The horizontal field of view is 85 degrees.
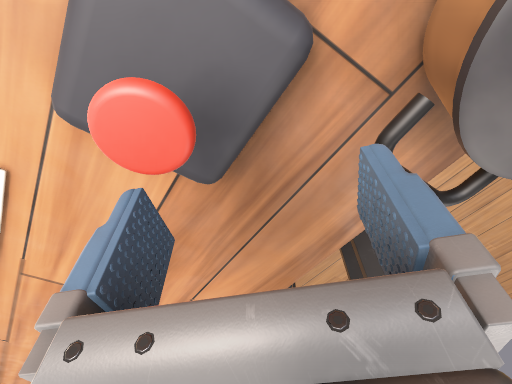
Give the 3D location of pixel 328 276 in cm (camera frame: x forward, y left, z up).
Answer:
(172.0, -44.9, -52.4)

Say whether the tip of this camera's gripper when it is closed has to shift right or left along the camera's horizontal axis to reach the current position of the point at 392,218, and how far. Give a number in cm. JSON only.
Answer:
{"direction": "right", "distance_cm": 4.4}

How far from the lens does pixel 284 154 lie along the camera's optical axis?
207mm

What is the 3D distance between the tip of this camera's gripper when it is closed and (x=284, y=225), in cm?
13.2

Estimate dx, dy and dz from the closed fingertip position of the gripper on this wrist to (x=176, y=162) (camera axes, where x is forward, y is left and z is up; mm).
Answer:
(-24, 31, 15)

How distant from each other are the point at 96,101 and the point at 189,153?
35 mm

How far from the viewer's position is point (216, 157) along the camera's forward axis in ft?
0.563

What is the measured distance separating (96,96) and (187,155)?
0.115 feet

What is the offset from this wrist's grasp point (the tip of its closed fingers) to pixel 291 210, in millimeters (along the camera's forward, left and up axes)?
(114, -32, -13)

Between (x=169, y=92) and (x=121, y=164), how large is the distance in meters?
0.035

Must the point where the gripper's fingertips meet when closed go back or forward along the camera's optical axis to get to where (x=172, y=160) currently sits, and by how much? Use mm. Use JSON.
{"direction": "back", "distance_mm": 24}

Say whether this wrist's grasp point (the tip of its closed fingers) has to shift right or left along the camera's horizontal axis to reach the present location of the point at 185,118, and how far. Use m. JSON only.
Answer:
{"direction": "left", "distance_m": 0.024}

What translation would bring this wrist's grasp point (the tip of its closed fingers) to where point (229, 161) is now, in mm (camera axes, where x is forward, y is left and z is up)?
(47, 17, 23)

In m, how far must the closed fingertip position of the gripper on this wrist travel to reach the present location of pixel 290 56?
0.072

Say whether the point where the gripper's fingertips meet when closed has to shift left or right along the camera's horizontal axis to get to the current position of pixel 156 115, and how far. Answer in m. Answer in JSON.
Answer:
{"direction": "left", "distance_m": 0.034}

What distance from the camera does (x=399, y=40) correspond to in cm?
15.9

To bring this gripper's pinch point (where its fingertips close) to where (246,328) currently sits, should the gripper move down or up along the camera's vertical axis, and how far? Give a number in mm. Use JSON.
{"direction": "down", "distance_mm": 26}

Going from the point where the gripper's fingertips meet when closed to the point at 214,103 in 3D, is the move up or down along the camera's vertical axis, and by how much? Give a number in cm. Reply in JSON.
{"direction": "up", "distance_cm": 5.1}

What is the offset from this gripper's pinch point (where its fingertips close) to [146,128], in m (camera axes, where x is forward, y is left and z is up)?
(-0.033, 0.038, 0.026)

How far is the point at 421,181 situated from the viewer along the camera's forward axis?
0.091 m
